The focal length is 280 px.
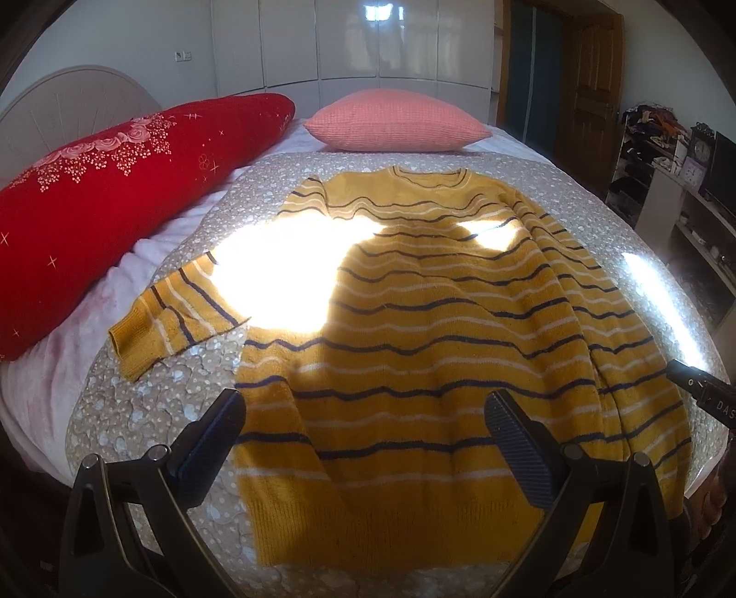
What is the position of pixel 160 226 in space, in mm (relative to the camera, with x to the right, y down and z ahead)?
(-374, -148, 401)

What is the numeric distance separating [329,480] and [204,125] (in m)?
0.610

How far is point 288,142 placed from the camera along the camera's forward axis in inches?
31.60

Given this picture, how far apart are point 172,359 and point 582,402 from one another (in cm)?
32.2

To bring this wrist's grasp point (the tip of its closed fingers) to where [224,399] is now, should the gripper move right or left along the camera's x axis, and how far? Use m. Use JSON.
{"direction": "left", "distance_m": 0.052}

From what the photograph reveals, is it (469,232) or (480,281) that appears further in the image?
(469,232)

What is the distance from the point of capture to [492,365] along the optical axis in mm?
180

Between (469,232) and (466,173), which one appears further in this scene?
(466,173)

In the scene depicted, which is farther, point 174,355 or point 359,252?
point 359,252

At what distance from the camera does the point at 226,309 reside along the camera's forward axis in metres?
0.240

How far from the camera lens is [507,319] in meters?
0.220

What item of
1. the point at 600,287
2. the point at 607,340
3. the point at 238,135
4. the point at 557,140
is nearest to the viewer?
the point at 607,340

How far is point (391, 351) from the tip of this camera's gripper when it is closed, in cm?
7.5

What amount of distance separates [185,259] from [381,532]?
14.10 inches

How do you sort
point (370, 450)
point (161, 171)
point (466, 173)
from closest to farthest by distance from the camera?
point (370, 450) → point (161, 171) → point (466, 173)

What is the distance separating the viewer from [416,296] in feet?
0.786

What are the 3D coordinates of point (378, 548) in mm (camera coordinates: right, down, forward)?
(7, 125, 107)

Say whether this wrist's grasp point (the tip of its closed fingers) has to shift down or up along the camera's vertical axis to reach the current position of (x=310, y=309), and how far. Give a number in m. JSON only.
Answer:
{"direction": "up", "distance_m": 0.033}

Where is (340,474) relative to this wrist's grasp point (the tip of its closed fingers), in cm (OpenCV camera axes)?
(-1.4, 5.9, 0.9)

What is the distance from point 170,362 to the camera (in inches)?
7.86

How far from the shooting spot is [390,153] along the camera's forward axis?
598 mm

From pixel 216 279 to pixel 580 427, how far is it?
350 mm

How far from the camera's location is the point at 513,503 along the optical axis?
0.378 ft

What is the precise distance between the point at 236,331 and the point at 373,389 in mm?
133

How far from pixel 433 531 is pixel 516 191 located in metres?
0.487

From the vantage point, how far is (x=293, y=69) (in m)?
1.490

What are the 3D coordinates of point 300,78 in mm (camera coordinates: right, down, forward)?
(-481, -1697, 1550)
